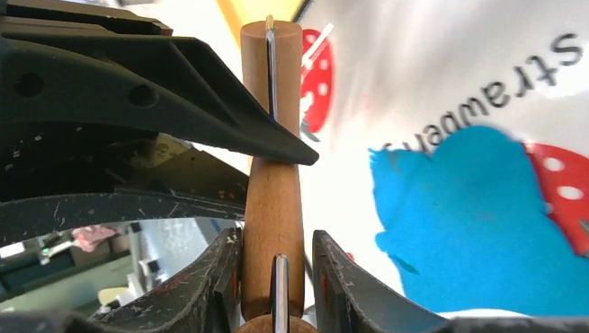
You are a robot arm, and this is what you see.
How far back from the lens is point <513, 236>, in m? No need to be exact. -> 0.17
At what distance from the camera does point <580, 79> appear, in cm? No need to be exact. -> 14
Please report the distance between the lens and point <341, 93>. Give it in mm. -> 244
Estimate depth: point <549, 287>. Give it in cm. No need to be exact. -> 17
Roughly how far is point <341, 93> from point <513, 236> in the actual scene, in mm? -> 124
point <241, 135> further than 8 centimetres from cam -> Yes
